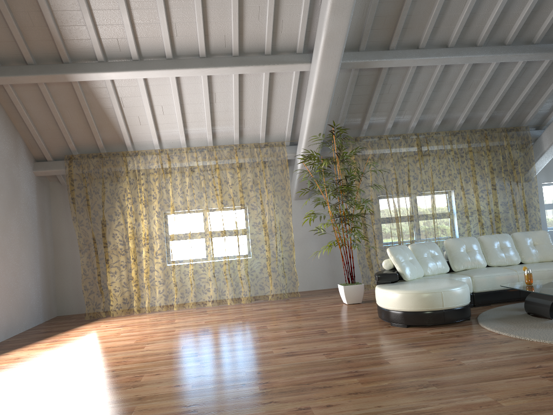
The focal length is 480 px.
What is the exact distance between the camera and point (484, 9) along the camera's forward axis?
20.5 feet

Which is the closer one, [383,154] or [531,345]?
[531,345]

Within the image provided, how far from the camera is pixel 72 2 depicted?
5407 mm

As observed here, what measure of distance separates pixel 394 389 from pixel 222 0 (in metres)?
4.64

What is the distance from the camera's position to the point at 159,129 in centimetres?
745

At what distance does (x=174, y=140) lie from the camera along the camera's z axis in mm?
7713

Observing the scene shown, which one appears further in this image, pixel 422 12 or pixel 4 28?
pixel 422 12

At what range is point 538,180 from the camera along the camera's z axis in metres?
9.29

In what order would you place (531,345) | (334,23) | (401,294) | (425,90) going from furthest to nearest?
1. (425,90)
2. (334,23)
3. (401,294)
4. (531,345)

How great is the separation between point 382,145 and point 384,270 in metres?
8.11

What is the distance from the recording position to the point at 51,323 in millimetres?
7238

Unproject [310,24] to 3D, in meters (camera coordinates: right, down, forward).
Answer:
(0.43, -2.32, 6.09)

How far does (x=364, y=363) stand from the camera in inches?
143

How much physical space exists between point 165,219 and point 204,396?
12.1 m

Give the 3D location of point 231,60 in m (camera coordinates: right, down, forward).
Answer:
(-0.58, -1.92, 6.25)

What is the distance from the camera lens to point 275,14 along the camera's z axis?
5888mm

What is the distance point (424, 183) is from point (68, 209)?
901 cm

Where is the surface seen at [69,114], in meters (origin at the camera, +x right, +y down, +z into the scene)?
(-2.99, -1.34, 6.92)

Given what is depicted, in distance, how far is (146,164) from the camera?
15.6 metres

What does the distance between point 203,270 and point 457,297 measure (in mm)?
10966

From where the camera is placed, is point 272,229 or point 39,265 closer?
point 39,265

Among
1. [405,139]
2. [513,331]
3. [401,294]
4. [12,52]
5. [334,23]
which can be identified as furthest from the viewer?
[405,139]

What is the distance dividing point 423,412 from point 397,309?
228cm
